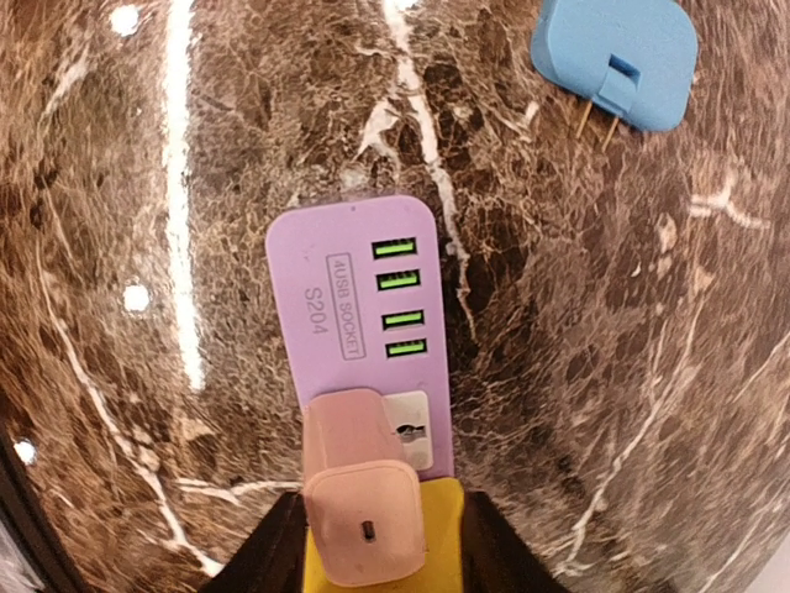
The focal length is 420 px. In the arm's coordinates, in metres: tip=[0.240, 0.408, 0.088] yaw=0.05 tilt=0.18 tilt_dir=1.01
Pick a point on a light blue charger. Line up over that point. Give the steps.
Light blue charger: pixel (623, 54)
Going straight down, the gripper lands at: (384, 512)
Offset right in the image ≈ 0.091 m
Offset up in the image ≈ 0.125 m
Image right, in the arm's axes = (cos(yaw), sin(yaw)) = (cos(0.05), sin(0.05)) = (0.999, 0.050)
Image up, in the arm's axes = (-sin(yaw), cos(yaw)) = (-0.050, 0.999)
Move = offset right × image right + offset up × image up = 0.091 × (0.999, 0.050) + 0.125 × (-0.050, 0.999) = (0.085, 0.129) m
New position = tip + move = (0.240, 0.408) + (0.085, 0.129) = (0.325, 0.537) m
Distance to move = √(0.085² + 0.129²) = 0.154 m
Already lined up (within 0.02 m)? 0.154 ≥ 0.02, so no
